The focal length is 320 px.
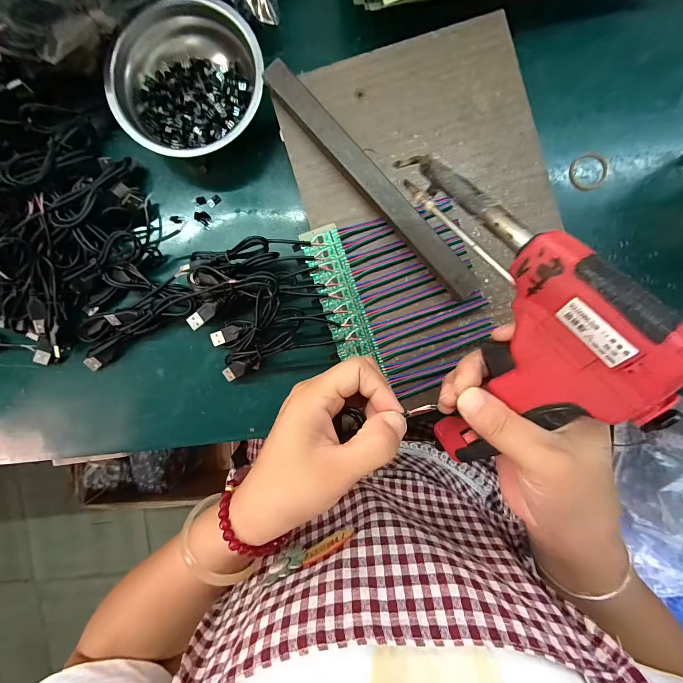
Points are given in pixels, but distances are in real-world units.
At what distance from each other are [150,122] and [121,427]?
0.280 meters

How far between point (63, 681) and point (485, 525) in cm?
31.2

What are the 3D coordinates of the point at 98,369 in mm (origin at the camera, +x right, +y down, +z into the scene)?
(-228, 27, 301)

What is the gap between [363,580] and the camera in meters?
0.190

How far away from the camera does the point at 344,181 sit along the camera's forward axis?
0.268 meters

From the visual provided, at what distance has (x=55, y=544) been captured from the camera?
104.5 cm

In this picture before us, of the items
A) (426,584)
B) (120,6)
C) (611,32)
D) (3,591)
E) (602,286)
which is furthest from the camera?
(3,591)

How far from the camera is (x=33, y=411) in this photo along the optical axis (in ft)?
1.005

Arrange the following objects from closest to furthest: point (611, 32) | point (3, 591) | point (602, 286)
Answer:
1. point (602, 286)
2. point (611, 32)
3. point (3, 591)

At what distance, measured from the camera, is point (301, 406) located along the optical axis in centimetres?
18.2

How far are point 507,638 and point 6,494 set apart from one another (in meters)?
1.526

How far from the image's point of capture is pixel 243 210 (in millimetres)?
299

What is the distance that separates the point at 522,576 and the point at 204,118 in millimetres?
441

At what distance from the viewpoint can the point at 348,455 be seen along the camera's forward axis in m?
0.170

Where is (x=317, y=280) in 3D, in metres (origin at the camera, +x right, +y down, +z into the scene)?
(-0.021, -0.052, 0.269)

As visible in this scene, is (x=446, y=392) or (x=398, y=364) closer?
(x=446, y=392)

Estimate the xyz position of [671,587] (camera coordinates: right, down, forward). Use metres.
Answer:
(0.638, 0.477, 0.618)

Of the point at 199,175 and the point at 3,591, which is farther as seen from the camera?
the point at 3,591

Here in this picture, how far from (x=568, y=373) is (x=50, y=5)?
39.9 centimetres

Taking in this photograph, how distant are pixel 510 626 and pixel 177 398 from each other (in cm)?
29.7

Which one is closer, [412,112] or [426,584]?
[426,584]

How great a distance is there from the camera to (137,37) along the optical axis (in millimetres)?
267

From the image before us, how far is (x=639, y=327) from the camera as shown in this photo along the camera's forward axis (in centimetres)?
12.9
